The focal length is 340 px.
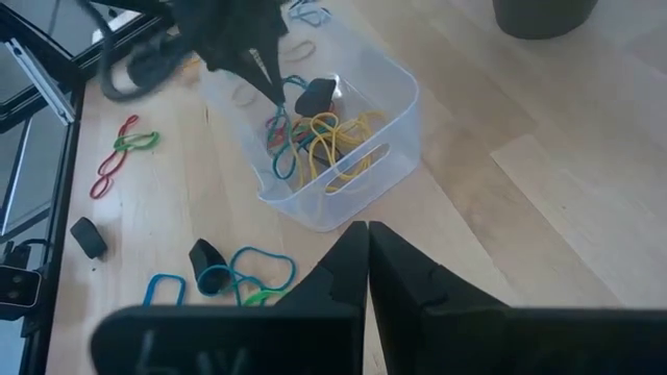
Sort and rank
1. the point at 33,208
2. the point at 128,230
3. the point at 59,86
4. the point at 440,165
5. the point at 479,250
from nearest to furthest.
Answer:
the point at 479,250 → the point at 440,165 → the point at 128,230 → the point at 33,208 → the point at 59,86

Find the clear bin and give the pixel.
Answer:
(391, 99)

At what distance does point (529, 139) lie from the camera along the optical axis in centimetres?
27.2

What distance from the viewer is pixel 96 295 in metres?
0.35

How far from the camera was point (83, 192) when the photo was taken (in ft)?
1.49

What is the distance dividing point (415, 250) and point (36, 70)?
730 millimetres

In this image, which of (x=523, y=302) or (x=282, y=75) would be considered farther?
(x=282, y=75)

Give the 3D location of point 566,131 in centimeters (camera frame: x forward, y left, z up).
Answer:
(26.3, -18.7, 4.4)

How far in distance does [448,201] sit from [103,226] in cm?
39.4

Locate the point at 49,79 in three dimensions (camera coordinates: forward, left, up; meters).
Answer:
(0.575, 0.483, 0.185)

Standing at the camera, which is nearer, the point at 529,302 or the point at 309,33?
the point at 529,302

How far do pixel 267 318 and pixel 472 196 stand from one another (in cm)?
26.0

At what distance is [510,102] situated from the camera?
294 millimetres

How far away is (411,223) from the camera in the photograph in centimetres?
27.2

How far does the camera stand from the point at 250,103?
421 mm

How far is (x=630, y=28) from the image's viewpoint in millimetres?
288

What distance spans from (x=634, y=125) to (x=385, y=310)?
0.28m

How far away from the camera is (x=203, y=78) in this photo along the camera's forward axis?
0.49 metres
